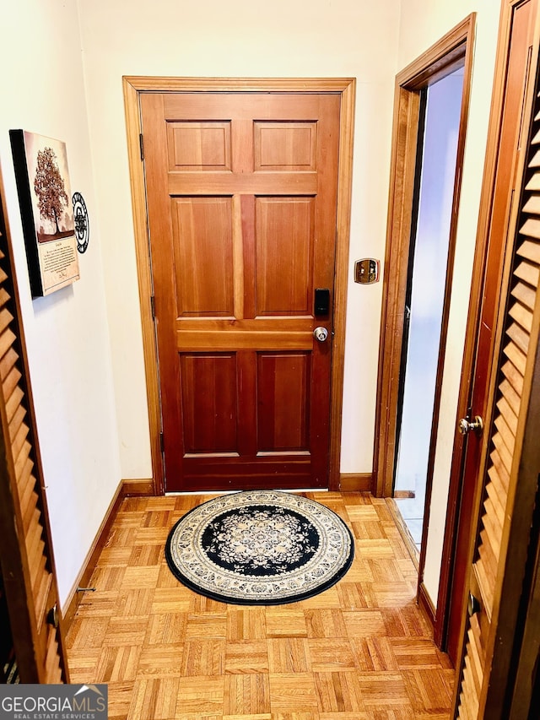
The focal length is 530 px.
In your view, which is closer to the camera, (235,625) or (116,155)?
(235,625)

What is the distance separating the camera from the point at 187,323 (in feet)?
8.89

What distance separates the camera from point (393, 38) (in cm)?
241

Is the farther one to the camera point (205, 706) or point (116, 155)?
point (116, 155)

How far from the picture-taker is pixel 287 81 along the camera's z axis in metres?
2.42

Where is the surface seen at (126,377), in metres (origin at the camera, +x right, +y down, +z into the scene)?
(-0.75, 0.09, 2.78)

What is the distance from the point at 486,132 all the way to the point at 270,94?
4.00ft

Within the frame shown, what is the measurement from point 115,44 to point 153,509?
2.23 m

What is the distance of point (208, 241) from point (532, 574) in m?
2.13

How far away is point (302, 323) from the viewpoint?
8.96 ft

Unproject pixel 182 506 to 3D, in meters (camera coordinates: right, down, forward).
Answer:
(-0.47, 0.78, 2.86)

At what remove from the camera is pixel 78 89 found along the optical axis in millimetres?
2285

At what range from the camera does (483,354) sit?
5.19 feet

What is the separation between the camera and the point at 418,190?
8.31ft

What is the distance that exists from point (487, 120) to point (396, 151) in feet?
3.14

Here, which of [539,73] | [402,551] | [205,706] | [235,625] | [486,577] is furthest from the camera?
[402,551]

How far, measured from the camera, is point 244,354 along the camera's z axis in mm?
2758

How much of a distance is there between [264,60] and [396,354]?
151 centimetres

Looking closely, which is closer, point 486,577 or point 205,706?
point 486,577

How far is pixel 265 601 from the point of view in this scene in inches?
85.0

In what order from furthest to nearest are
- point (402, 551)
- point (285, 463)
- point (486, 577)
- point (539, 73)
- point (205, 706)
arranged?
point (285, 463) > point (402, 551) > point (205, 706) > point (486, 577) > point (539, 73)

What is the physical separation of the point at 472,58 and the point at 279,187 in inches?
43.1

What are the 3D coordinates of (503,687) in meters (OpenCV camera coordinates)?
(0.37, 0.52, 0.85)
